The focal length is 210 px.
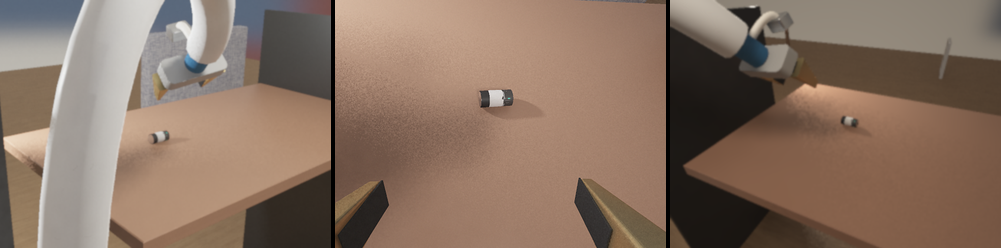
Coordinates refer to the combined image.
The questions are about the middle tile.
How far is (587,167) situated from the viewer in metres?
0.326

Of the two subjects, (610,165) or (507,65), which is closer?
(610,165)

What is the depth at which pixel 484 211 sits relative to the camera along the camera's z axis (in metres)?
0.269

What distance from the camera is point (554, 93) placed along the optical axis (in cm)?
37.3

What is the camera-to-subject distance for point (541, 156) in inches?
12.51

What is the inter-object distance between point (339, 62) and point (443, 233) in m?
0.290

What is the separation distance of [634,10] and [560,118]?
0.423 meters

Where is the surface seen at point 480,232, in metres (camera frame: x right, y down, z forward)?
(-0.025, 0.133, 0.258)

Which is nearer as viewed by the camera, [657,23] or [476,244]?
[476,244]

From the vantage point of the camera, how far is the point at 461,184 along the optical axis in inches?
10.90

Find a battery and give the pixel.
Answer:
(495, 98)

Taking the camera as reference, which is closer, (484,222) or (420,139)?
(484,222)

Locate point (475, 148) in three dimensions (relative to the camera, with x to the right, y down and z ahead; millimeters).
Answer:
(-36, 35, 301)

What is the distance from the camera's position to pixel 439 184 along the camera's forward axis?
0.891 feet

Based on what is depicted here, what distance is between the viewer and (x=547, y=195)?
294 millimetres

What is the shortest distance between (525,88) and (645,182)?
245 millimetres

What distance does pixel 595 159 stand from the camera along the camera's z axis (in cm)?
33.4

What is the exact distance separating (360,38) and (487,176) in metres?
0.302
